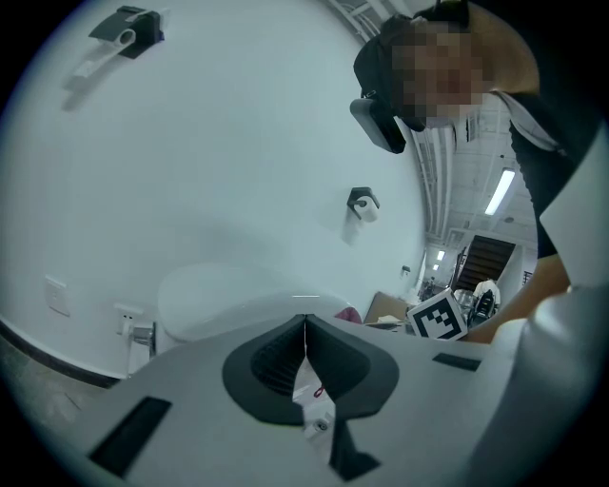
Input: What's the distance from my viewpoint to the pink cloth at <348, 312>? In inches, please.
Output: approx. 9 inches
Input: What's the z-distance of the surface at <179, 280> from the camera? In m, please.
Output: approx. 0.30 metres
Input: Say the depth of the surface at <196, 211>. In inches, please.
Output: approx. 12 inches
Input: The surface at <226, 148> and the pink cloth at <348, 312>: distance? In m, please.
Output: approx. 0.47 metres
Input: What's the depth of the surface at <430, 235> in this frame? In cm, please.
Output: approx. 315 centimetres
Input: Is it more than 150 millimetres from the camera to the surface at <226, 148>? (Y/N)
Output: Y
